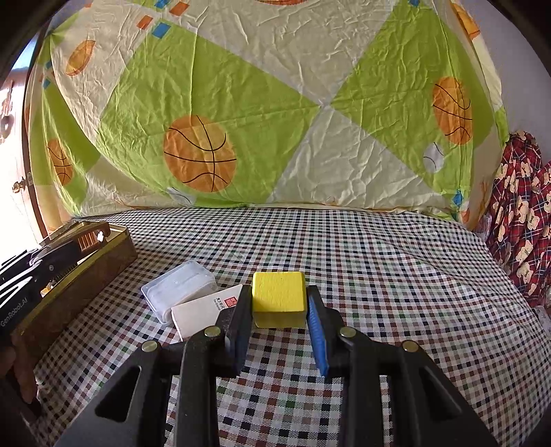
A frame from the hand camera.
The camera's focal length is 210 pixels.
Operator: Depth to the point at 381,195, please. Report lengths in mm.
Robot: That's 383 millimetres.
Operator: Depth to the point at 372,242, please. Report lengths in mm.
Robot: That's 308 millimetres.
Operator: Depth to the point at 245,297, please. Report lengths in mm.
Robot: That's 103 millimetres.
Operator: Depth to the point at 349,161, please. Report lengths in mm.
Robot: That's 359 millimetres.
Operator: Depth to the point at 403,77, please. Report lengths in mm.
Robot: That's 264 millimetres.
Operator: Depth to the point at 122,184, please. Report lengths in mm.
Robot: That's 410 millimetres.
